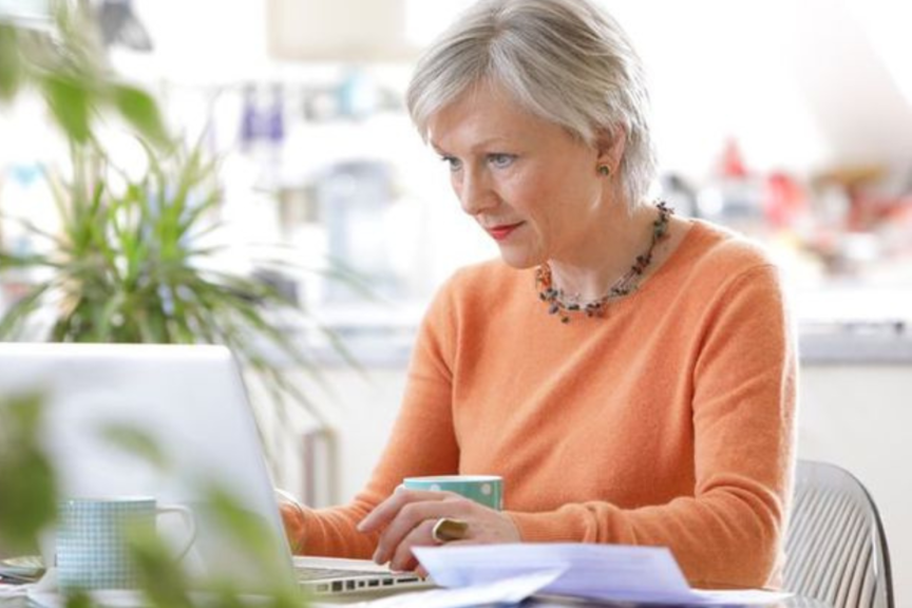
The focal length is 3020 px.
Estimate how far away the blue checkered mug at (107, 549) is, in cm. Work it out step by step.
Opposite edges: (53, 545), (193, 542)
Actual size ≈ 9.2 cm
Size in the image = √((193 − 53)² + (545 − 542)²) = 140 px
Distance = focal length × actual size / size in the image = 3020 × 9.2 / 140 = 198.5 cm
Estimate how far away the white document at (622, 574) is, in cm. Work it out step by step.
Opposite edges: (427, 572), (783, 593)
Actual size ≈ 22.5 cm
Size in the image = √((783 − 427)² + (593 − 572)²) = 357 px
Distance = focal length × actual size / size in the image = 3020 × 22.5 / 357 = 190.3 cm
